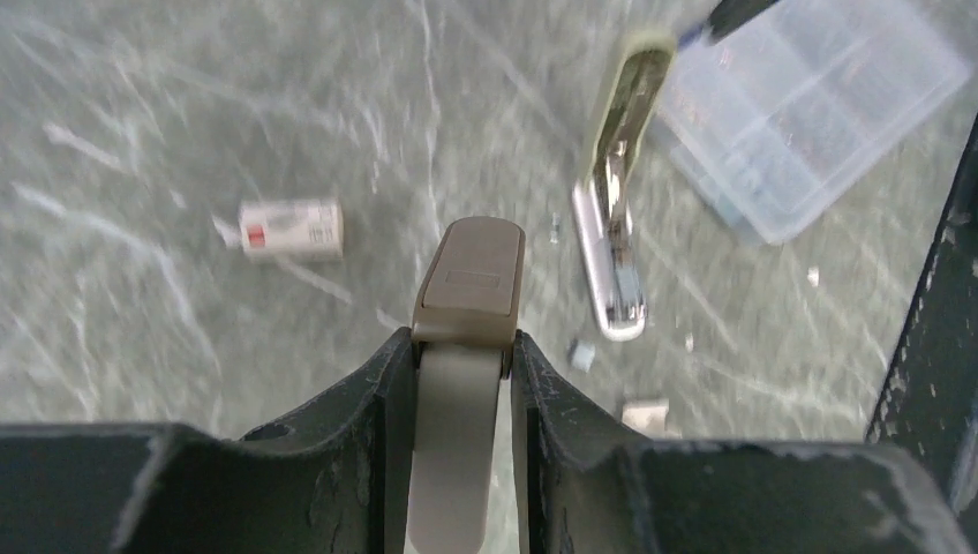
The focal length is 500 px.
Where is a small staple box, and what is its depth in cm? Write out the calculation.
Pixel: (293, 227)
Opposite edges: (240, 230), (343, 229)
Size in pixels = √((343 - 240)² + (230 - 229)²) = 103 px
Actual size ≈ 5.7 cm
Depth = focal length × actual size / size in pixels = 500 × 5.7 / 103 = 27.7 cm
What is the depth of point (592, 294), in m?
0.32
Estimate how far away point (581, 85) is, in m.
0.35
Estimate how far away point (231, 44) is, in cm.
32.4
